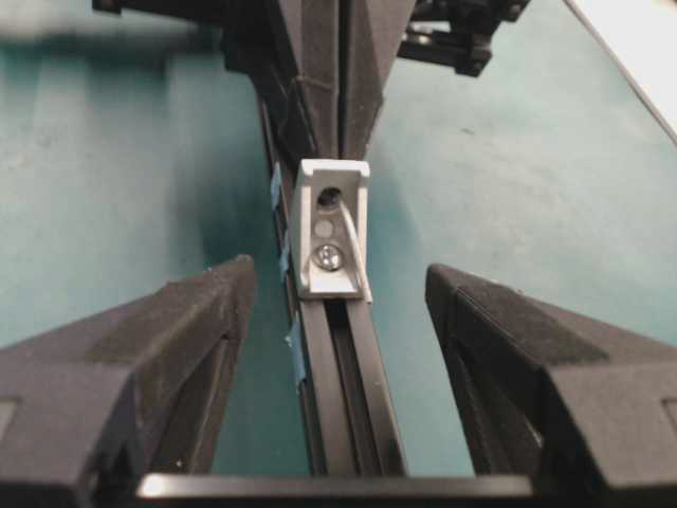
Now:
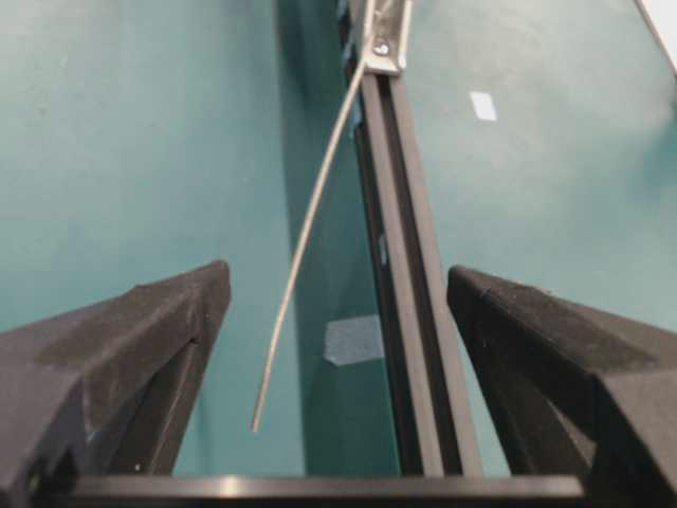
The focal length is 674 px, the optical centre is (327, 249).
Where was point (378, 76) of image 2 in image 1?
[327, 303]
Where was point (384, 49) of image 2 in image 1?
[334, 260]
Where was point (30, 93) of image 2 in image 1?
out of view
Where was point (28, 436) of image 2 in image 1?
on the gripper
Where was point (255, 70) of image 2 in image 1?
hidden
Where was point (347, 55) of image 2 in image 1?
[283, 264]
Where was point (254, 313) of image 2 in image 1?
out of view
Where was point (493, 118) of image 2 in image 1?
hidden
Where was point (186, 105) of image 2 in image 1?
hidden
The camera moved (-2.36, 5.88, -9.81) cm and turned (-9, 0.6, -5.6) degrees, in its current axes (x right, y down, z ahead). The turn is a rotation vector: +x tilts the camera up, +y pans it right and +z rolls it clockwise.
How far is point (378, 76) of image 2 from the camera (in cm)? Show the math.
Same point in image 1: (327, 303)
Lens distortion: small
Corrected for the turn = (327, 303) rotated by (9, -0.6, 5.6) degrees = (320, 196)
Parallax in y = 196 - 76 = 120 px
Pixels from centre = 196 - 249 = -53 px
Depth = (focal length * move down - pixels from centre * move ahead) / parallax = (674 * 5.88 - (-53) * (-9.81)) / 120 = (3963.12 - 519.93) / 120 = 3443.19 / 120 = 28.7 cm
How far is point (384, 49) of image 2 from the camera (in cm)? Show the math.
Same point in image 1: (334, 260)
Lens distortion: small
Corrected for the turn = (334, 260) rotated by (9, -0.6, 5.6) degrees = (331, 154)
Parallax in y = 154 - 49 = 105 px
Pixels from centre = 154 - 249 = -95 px
Depth = (focal length * move down - pixels from centre * move ahead) / parallax = (674 * 5.88 - (-95) * (-9.81)) / 105 = (3963.12 - 931.95) / 105 = 3031.17 / 105 = 28.9 cm
